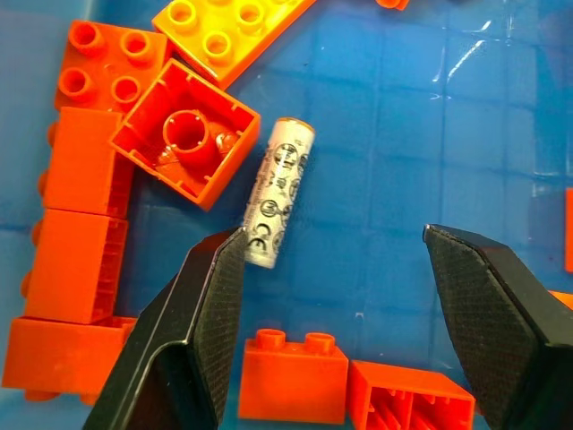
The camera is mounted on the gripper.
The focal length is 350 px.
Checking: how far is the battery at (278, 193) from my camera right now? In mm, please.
113 mm
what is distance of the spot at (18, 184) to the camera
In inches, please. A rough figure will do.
4 in
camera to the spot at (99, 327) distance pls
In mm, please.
96 mm
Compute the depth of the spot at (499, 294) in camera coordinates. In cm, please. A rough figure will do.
7 cm
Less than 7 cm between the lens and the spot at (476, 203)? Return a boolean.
false
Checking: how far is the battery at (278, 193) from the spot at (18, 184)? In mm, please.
80 mm
